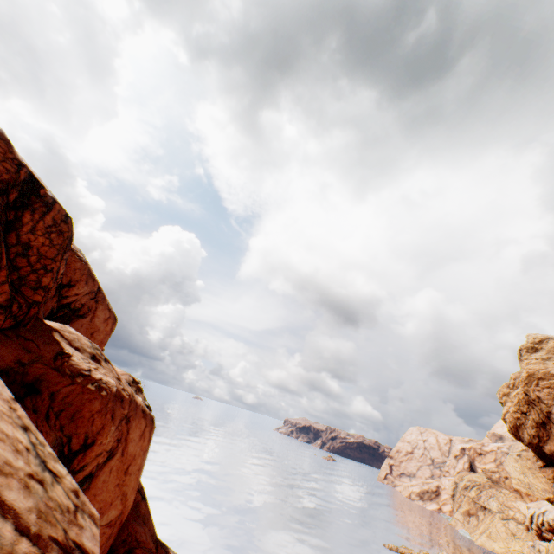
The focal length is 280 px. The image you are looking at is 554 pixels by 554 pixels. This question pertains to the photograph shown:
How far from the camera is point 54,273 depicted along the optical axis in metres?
13.4

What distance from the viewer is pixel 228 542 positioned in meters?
36.1

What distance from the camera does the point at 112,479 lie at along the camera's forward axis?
17.5m

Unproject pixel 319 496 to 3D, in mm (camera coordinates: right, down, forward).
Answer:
(10973, 56196, 70938)

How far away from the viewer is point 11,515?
3.14m

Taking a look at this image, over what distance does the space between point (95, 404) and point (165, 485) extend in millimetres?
48481

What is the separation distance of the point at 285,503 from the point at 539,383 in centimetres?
5143

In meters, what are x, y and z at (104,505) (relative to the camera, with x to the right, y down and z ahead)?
(-10.51, 13.94, 16.86)

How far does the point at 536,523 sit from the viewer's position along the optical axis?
6550 cm

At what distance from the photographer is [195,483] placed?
53812 millimetres

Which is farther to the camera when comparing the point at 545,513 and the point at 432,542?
the point at 545,513

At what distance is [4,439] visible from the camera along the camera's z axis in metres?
4.00

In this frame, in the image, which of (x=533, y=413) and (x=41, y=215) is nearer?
(x=41, y=215)

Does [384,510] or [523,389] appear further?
[384,510]

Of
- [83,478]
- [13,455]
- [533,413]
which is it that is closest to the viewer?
[13,455]

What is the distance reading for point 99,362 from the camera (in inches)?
682

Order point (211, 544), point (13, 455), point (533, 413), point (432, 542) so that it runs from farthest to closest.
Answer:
1. point (432, 542)
2. point (533, 413)
3. point (211, 544)
4. point (13, 455)

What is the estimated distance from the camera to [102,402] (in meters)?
13.4

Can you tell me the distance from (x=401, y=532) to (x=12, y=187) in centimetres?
8695

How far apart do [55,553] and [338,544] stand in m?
59.8

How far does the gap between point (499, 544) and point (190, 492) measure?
256ft

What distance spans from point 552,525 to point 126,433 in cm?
9671

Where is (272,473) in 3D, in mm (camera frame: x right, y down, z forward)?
(-1371, 56697, 79750)
